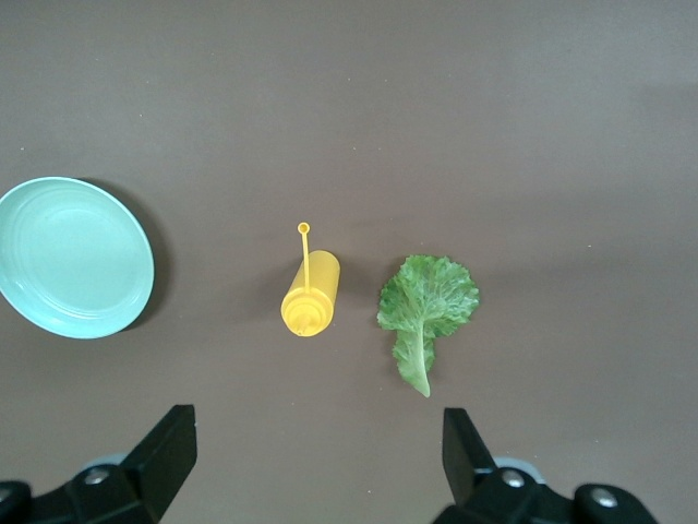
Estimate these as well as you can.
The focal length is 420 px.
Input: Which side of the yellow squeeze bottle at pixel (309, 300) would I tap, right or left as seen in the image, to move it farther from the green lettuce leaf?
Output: right
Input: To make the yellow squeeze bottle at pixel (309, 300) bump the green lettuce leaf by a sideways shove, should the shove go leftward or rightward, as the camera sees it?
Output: rightward
